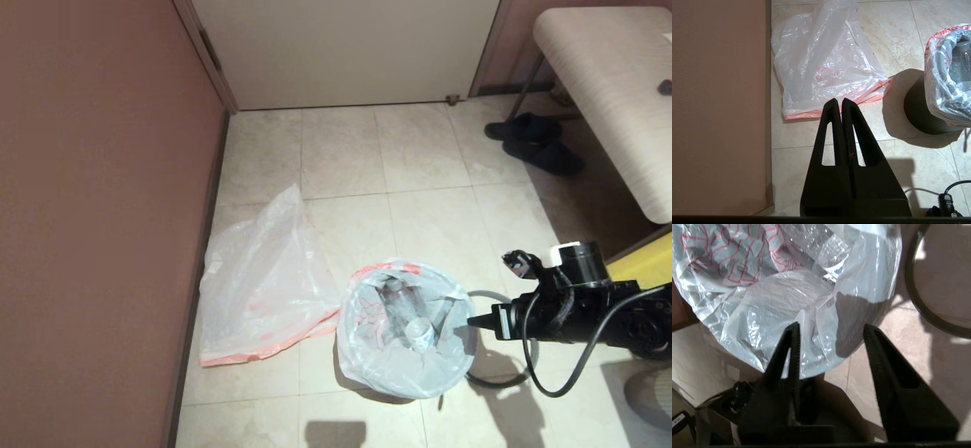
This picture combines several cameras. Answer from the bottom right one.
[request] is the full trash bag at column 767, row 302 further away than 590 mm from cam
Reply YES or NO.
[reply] NO
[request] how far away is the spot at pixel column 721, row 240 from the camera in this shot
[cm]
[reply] roughly 26 cm
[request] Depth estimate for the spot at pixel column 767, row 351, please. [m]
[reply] roughly 0.26 m
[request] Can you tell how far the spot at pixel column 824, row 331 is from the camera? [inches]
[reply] roughly 8 in
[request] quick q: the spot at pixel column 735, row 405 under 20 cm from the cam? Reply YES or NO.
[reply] NO
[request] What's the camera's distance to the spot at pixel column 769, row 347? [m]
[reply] roughly 0.26 m
